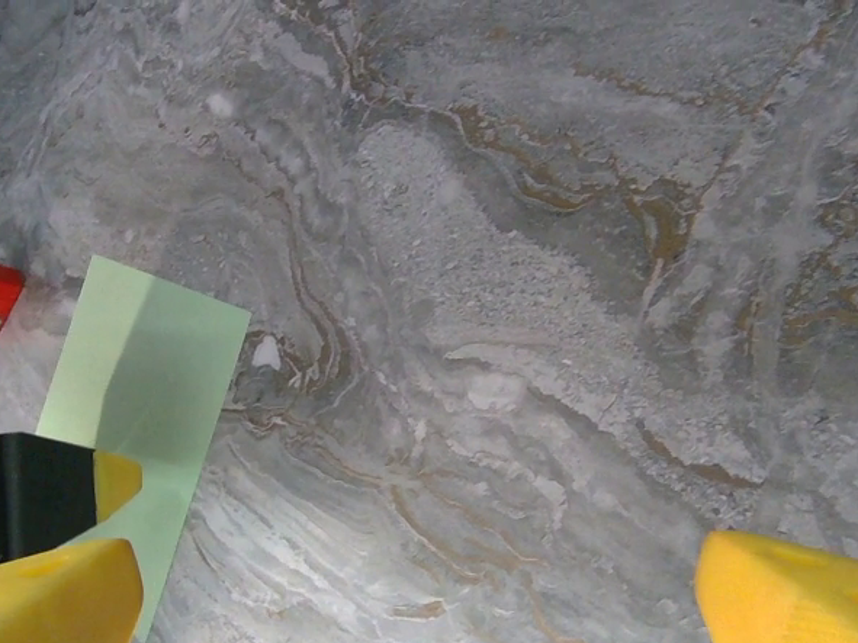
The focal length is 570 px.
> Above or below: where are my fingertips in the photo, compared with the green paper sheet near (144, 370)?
Below.
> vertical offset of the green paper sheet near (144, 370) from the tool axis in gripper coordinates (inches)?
3.7 in down.
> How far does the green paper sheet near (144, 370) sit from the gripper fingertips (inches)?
Approx. 12.5 in.
